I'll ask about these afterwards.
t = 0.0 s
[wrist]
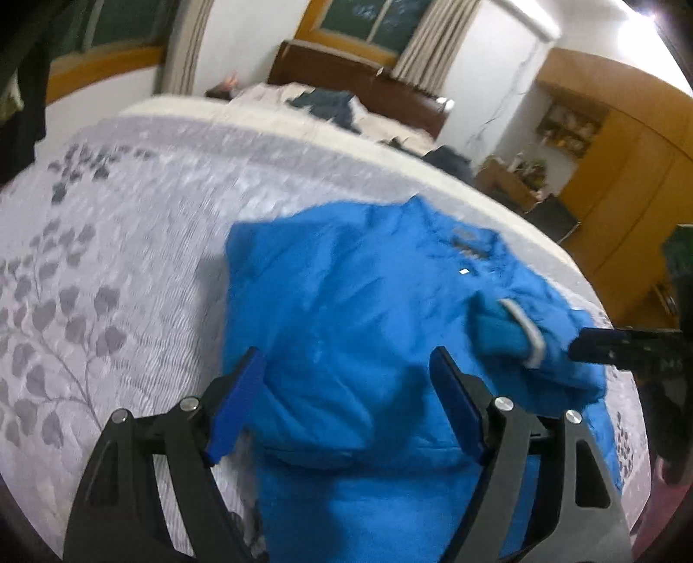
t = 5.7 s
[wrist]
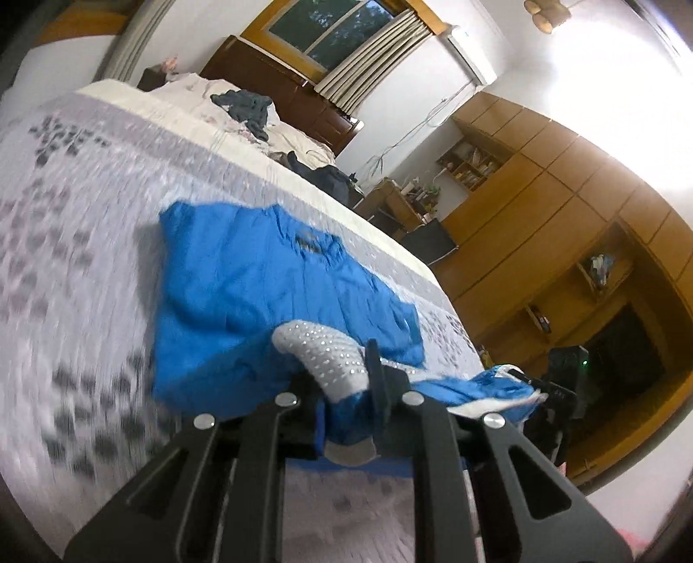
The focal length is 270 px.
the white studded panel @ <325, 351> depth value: 10 cm
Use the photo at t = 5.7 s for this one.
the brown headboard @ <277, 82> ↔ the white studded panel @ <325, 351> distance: 294 cm
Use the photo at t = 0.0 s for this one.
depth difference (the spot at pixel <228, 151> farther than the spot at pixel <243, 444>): 18 cm
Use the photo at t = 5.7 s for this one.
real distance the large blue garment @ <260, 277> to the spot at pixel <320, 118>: 280 cm
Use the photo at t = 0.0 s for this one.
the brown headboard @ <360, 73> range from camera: 197 cm
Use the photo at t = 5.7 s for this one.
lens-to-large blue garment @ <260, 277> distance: 31 cm
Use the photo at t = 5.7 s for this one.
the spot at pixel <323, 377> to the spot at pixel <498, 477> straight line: 7 cm
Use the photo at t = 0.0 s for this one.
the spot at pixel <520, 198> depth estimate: 201 cm
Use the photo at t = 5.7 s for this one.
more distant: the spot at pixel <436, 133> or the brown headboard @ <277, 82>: the spot at pixel <436, 133>
